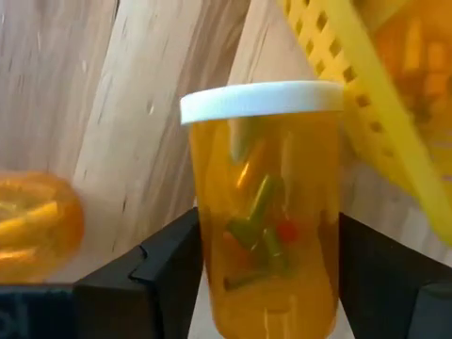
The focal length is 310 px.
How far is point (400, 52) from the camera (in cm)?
10.6
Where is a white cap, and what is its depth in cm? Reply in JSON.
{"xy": [285, 97], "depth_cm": 6.8}
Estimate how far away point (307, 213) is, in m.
0.078
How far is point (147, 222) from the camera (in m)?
0.111
